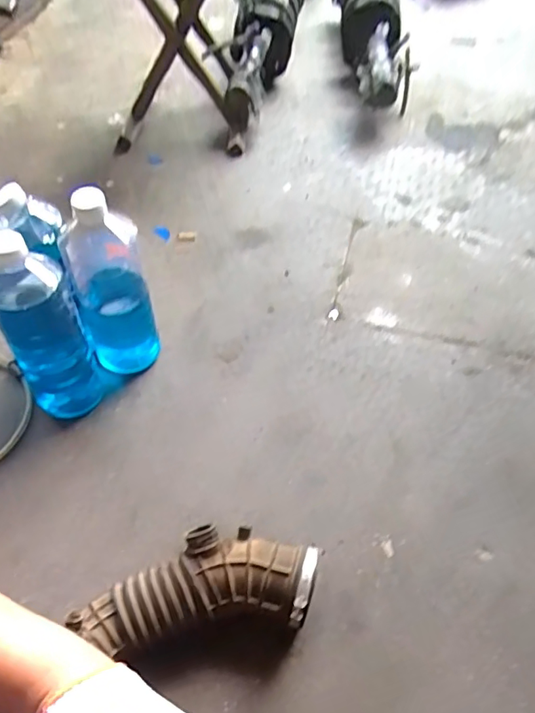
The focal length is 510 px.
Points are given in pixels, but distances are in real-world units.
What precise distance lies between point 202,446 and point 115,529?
0.172 metres

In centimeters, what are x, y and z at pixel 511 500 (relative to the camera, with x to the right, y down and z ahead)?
(33.6, 20.4, 69.0)

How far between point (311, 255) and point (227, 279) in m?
0.161

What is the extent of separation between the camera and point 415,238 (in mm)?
1075

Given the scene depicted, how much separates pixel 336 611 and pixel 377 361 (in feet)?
1.391

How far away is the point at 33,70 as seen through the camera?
139.8 centimetres

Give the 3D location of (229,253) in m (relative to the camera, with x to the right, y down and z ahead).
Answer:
(-0.073, -0.166, 1.023)

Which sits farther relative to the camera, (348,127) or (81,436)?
(348,127)

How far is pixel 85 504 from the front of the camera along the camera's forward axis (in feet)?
2.253

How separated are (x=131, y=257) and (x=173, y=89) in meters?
0.709

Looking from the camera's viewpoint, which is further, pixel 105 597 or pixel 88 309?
pixel 88 309

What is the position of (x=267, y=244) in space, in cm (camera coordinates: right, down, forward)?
(-0.4, -18.3, 104.1)

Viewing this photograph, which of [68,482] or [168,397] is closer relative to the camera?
[68,482]

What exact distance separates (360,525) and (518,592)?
209 mm

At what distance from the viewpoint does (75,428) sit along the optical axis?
75.6 cm

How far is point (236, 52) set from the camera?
51.94 inches

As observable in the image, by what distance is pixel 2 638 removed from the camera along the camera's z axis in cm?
25.3

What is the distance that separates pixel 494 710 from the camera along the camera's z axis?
0.501 meters

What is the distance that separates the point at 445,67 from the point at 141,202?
87.9 centimetres

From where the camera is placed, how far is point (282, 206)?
1123 mm

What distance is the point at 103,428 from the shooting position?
764 millimetres

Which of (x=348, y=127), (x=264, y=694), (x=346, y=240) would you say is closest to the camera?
(x=264, y=694)

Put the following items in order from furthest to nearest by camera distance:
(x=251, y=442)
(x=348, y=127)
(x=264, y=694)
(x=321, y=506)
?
(x=348, y=127)
(x=251, y=442)
(x=321, y=506)
(x=264, y=694)
